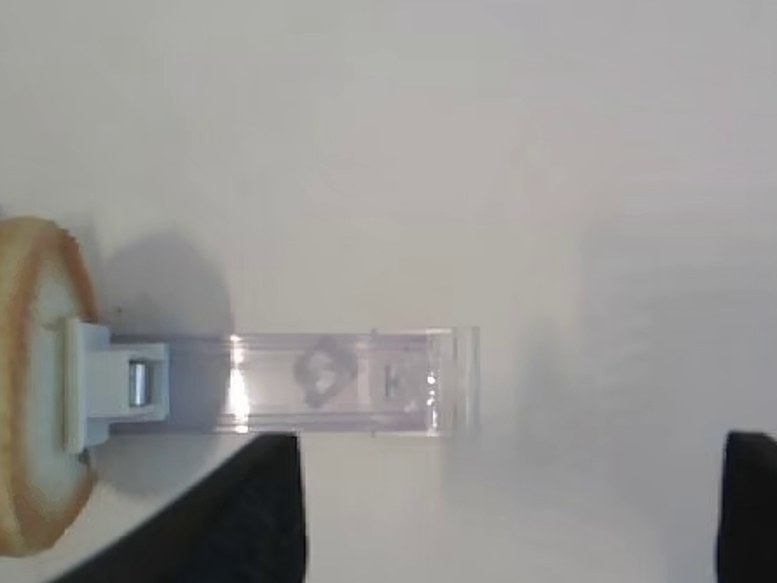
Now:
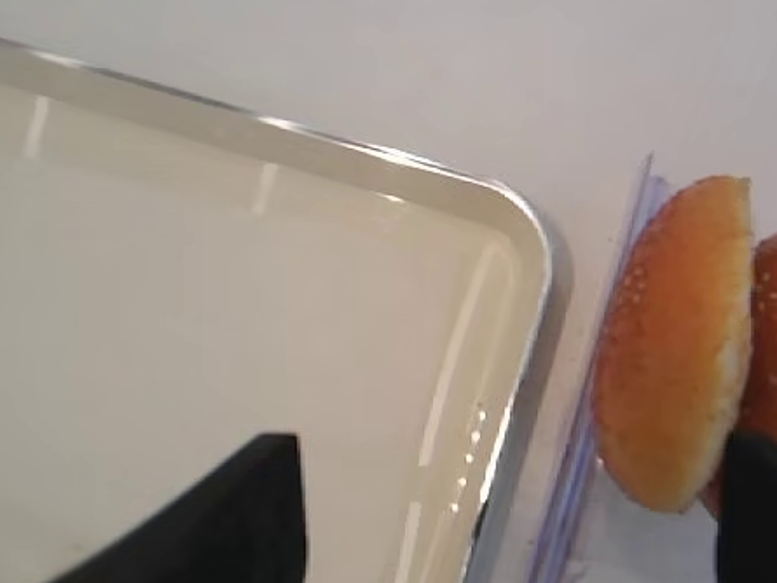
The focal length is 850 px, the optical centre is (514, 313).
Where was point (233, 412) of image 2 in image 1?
out of view
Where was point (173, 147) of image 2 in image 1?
out of view
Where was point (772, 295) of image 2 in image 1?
out of view
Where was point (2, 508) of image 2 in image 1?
out of view
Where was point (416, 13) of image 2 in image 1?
out of view
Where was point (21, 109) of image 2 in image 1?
out of view
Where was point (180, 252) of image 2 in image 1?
out of view
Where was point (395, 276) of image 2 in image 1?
out of view
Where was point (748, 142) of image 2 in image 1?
[60, 142]
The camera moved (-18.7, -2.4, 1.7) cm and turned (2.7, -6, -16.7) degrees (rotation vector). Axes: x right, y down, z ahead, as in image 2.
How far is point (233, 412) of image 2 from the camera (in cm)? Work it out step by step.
Same point in image 1: out of view, so can't triangulate
Depth: about 29.6 cm
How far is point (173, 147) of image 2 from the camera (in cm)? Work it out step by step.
Same point in image 1: out of view, so can't triangulate
Depth: about 30.7 cm
